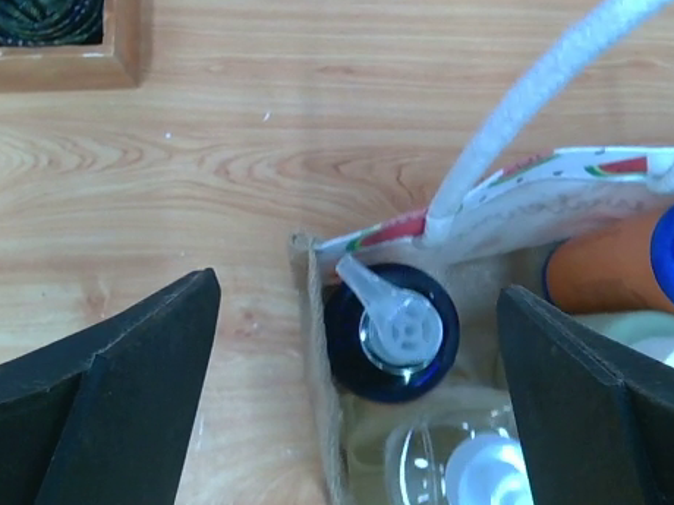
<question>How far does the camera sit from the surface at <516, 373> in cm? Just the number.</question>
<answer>13.1</answer>
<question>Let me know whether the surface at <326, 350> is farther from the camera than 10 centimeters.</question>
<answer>yes</answer>
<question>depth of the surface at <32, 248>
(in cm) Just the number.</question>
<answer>35.7</answer>
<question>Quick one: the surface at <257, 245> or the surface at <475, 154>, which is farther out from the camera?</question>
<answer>surface at <257, 245></answer>
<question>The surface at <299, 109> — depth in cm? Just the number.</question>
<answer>37.5</answer>
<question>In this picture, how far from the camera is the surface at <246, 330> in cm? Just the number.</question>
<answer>35.5</answer>
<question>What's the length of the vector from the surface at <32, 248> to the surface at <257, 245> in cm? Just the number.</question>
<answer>13.7</answer>
